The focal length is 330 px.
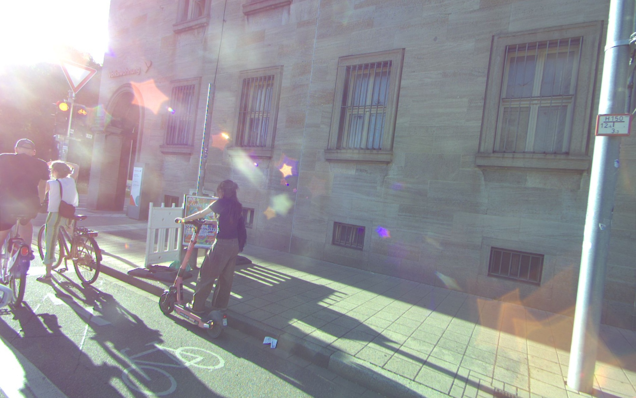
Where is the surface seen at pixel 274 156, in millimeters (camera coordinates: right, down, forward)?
(-1207, -1345, 8820)

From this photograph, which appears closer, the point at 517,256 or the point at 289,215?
the point at 517,256

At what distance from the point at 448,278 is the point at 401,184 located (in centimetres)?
205

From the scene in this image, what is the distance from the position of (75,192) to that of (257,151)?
4738 millimetres

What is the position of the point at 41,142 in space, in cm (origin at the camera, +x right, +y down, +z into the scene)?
(-3501, -798, 4118)

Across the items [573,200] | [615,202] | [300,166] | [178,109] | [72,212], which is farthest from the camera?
[178,109]

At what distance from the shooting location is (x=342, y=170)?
7.73 metres

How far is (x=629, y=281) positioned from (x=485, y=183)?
252cm

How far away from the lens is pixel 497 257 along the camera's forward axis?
6132 millimetres

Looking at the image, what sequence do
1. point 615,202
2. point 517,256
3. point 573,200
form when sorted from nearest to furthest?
point 615,202, point 573,200, point 517,256

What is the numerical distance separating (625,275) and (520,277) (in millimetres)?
1401

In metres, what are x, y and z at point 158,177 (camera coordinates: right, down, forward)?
(-5.66, -1.04, 11.49)

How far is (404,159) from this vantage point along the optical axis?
6975mm

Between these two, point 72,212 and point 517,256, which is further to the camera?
point 517,256

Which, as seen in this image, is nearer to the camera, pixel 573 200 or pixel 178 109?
pixel 573 200

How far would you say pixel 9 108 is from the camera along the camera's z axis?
31.9m

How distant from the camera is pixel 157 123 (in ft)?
38.4

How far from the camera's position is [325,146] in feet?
26.3

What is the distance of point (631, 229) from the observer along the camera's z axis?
16.4ft

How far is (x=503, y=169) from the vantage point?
598 cm

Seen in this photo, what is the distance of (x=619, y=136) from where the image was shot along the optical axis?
9.93ft

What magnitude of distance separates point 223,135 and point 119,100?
263 inches

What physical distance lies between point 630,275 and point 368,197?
451 cm
